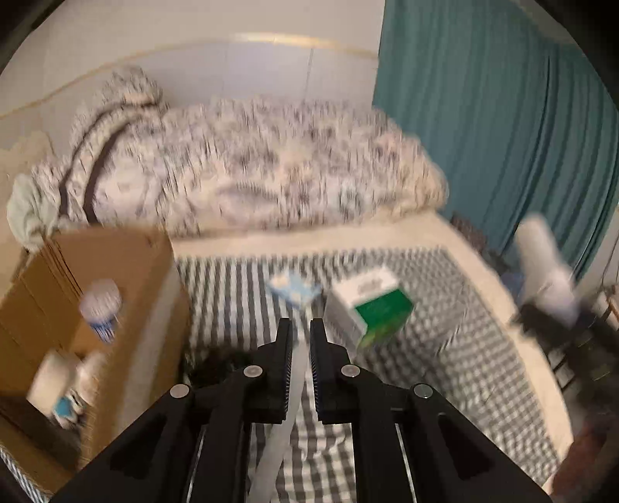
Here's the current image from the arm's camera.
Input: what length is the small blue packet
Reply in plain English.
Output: I'd guess 0.075m.
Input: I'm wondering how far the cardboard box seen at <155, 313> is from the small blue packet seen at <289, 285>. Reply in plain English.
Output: Around 0.213m, point to point.
